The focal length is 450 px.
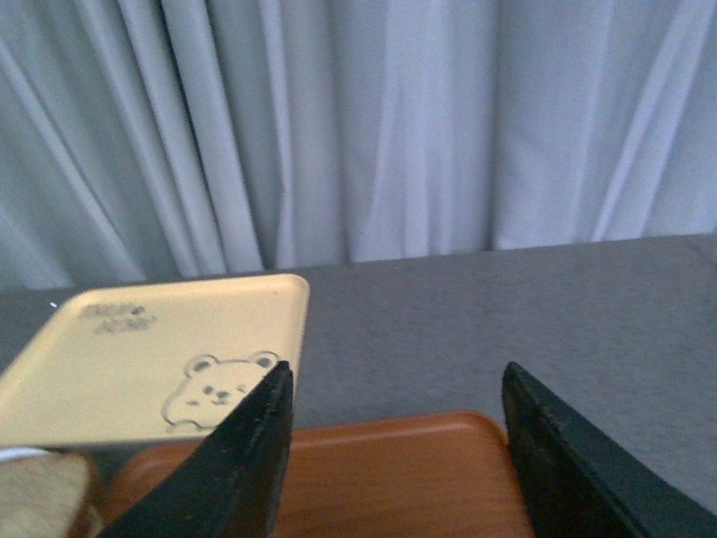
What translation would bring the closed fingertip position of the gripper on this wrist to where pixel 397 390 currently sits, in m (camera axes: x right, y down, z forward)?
(0.027, 0.083, 0.305)

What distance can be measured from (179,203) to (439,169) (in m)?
0.31

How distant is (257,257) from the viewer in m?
0.58

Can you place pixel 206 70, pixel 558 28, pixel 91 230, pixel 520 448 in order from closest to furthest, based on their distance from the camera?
pixel 520 448
pixel 558 28
pixel 206 70
pixel 91 230

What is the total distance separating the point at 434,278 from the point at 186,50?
360 millimetres

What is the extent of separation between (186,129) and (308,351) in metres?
0.28

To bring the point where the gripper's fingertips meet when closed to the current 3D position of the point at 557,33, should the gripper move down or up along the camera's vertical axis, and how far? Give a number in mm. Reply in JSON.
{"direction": "up", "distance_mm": 246}

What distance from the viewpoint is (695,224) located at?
54.8 centimetres

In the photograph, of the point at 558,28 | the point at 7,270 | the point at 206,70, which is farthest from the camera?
the point at 7,270

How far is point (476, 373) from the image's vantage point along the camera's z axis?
0.41 meters

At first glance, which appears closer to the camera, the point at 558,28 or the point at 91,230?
the point at 558,28

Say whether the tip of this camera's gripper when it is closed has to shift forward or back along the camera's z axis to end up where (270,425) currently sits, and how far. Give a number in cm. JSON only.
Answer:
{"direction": "back", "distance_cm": 2.0}

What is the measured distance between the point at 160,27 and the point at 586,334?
51.4 centimetres

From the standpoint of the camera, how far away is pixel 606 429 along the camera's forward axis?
1.148ft

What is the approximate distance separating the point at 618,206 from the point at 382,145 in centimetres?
29.7

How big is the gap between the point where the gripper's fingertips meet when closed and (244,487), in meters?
0.04

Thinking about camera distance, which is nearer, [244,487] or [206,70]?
[244,487]

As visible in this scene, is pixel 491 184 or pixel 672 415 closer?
pixel 672 415

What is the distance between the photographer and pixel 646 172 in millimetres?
499

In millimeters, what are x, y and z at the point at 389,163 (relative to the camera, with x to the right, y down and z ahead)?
(34, -123, 494)

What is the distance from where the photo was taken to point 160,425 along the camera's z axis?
39.7 cm

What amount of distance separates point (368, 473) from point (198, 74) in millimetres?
405

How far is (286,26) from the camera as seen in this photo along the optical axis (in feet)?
1.41

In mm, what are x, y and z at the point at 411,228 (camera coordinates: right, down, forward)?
(65, -57, 554)

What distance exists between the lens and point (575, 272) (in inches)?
20.55

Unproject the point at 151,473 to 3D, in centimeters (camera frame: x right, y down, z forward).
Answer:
(-16.7, 16.0, 35.6)

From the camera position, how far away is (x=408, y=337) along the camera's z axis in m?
0.46
